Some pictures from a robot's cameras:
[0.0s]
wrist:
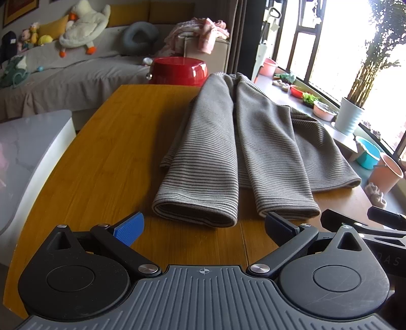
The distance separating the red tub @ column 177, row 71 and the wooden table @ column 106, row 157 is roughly 53 cm.
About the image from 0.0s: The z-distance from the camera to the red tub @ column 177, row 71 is 65 cm.
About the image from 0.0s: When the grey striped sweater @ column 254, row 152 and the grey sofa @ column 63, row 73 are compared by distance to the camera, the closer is the grey striped sweater.
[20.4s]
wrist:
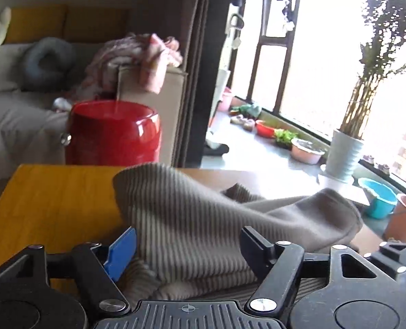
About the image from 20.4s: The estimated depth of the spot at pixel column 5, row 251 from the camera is 18 cm.
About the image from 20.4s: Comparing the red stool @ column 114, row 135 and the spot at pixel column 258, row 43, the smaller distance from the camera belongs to the red stool @ column 114, row 135.
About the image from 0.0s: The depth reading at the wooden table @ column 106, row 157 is 25 cm.
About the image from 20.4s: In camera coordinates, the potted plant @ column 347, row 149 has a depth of 171 cm.
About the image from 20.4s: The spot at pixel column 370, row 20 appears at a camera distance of 150 cm.
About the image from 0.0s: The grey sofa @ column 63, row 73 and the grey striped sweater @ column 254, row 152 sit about 135 cm from each other.
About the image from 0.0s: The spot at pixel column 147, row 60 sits 95 cm from the camera.
